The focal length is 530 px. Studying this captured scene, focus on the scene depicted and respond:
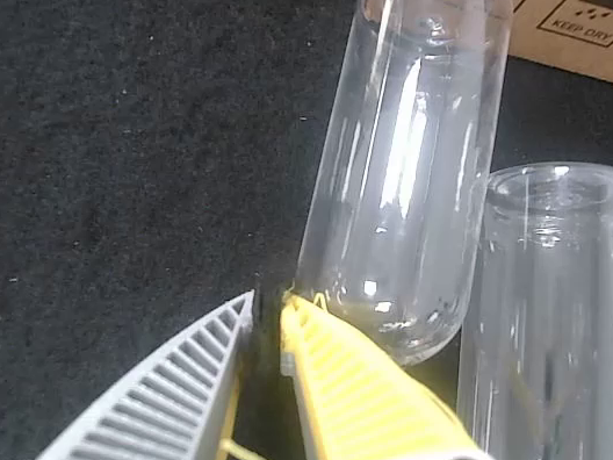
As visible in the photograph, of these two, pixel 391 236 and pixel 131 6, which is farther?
pixel 131 6

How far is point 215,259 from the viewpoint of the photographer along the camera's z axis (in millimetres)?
141

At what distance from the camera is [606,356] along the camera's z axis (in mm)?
123

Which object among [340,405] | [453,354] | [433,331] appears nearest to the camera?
[340,405]

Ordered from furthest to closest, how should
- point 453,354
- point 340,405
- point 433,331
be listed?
point 453,354, point 433,331, point 340,405

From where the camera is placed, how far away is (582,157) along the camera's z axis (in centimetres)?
16.2

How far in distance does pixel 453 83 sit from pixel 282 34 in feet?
0.194

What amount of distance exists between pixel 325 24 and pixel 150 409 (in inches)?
4.79

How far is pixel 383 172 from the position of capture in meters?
0.123

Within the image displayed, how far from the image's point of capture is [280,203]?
0.147m

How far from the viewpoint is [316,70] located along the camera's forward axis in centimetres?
15.8

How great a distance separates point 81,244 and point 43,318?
0.067ft

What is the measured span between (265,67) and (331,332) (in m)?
0.084

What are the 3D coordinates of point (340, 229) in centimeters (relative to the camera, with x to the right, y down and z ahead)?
(0.8, 0.0, 12.7)

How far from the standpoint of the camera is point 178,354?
0.105 m

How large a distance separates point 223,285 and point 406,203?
53 mm

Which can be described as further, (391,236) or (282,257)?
(282,257)

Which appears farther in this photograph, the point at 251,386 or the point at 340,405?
the point at 251,386

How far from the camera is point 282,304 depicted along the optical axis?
13.5 centimetres

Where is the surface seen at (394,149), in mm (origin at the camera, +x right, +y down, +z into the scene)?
(20, -19, 123)

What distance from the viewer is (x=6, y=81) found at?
0.145 metres

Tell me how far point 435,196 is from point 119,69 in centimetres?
9.5

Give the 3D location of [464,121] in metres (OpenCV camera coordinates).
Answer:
(0.038, -0.026, 0.125)
